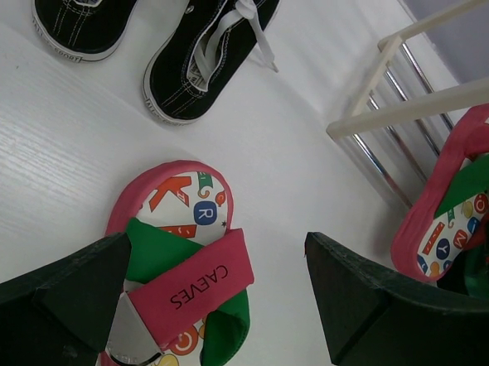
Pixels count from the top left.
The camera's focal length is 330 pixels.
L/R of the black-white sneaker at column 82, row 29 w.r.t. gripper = left
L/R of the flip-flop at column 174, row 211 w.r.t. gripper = left
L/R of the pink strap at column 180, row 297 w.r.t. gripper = left
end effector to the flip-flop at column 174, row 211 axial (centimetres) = 8.3
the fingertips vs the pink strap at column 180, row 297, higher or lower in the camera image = higher
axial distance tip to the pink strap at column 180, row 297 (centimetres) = 1.1
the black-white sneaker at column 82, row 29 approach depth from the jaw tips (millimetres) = 160
